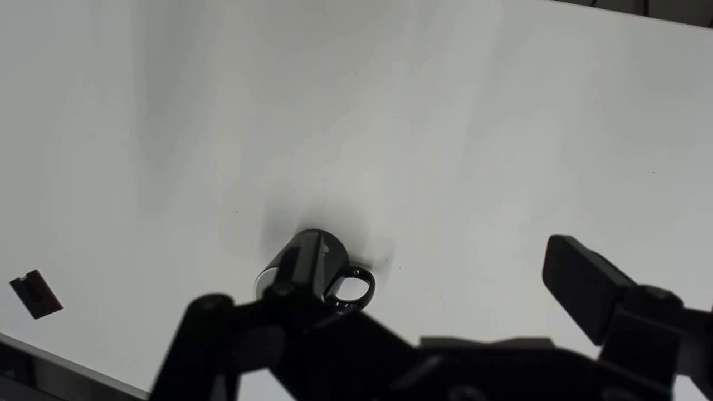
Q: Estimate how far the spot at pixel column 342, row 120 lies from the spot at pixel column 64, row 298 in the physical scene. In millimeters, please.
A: 572 mm
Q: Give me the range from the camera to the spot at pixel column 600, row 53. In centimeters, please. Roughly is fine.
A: 37 cm
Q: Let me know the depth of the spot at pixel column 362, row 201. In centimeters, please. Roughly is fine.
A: 48 cm
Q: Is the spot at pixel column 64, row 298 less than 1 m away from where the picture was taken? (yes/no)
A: Yes
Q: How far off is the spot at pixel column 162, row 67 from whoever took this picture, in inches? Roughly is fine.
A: 19 in
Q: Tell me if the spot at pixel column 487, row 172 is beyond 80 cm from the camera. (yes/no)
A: No
